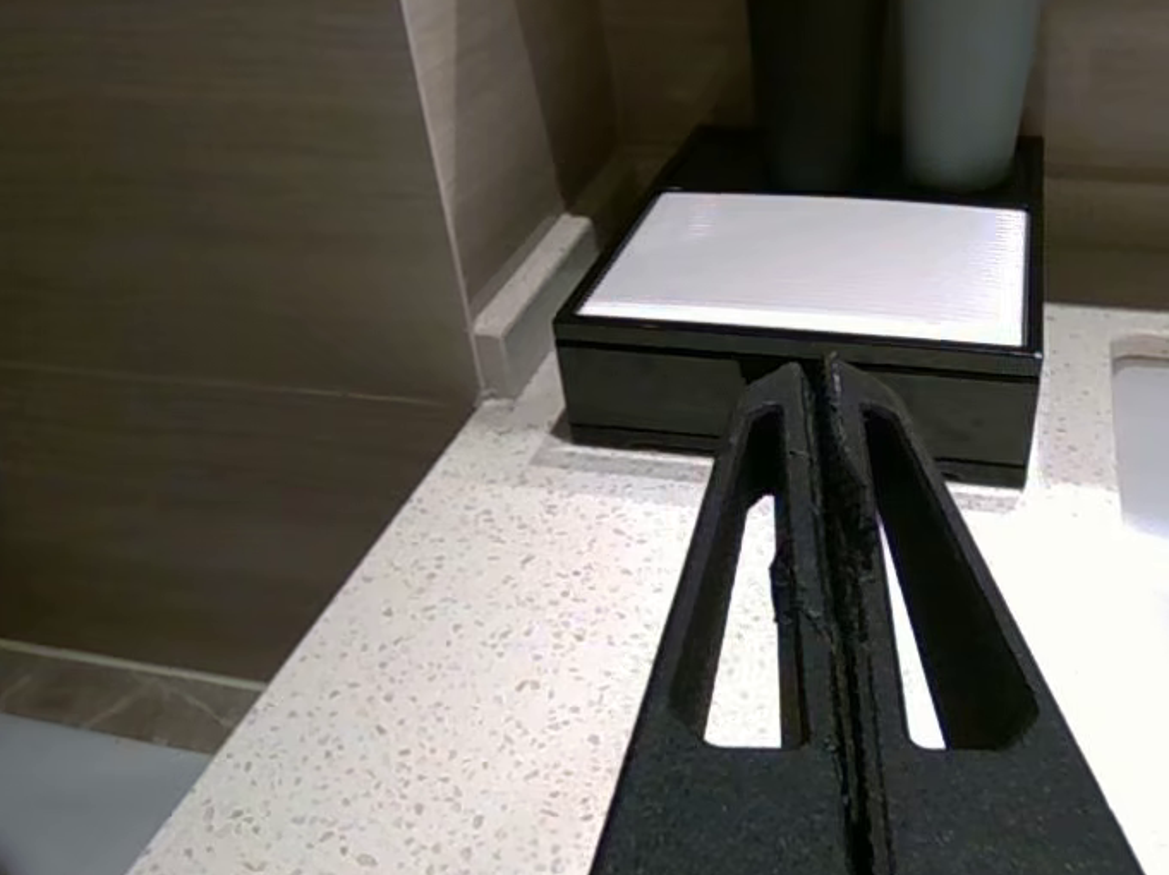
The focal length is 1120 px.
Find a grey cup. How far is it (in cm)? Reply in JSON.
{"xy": [969, 11], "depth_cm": 55.0}
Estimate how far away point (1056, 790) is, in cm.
7.9
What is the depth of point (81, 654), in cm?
83.2
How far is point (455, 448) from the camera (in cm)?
54.8
